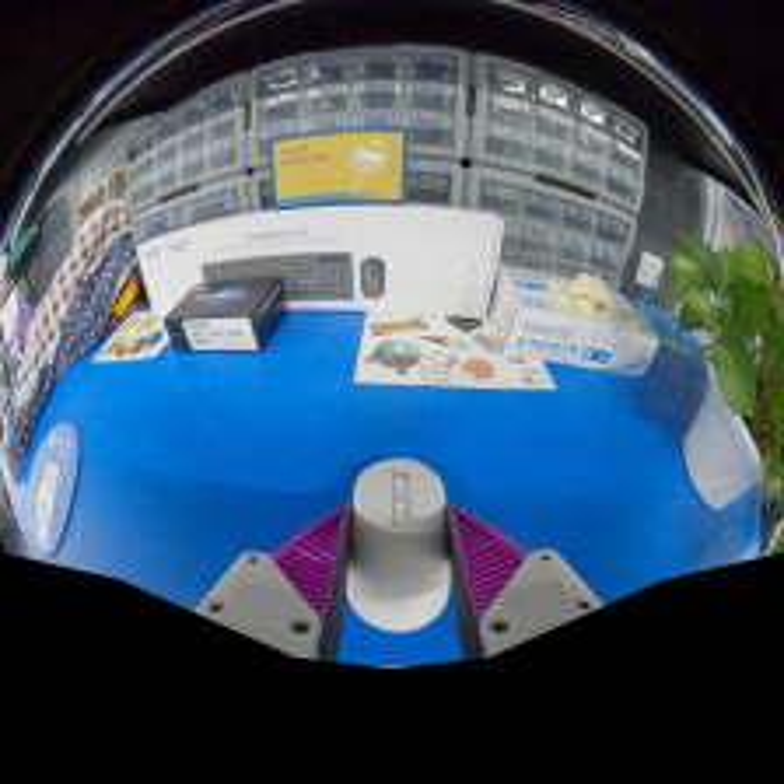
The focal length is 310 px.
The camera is 0.20 meters above the table.
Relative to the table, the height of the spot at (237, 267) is 0.07 meters.
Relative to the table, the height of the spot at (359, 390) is 0.00 meters.
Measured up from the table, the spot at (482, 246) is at 0.10 meters.
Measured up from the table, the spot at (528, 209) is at 0.15 meters.
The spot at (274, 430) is 0.00 meters above the table.
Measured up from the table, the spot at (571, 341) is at 0.03 meters.
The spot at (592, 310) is 0.07 meters above the table.
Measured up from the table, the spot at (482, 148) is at 0.22 meters.
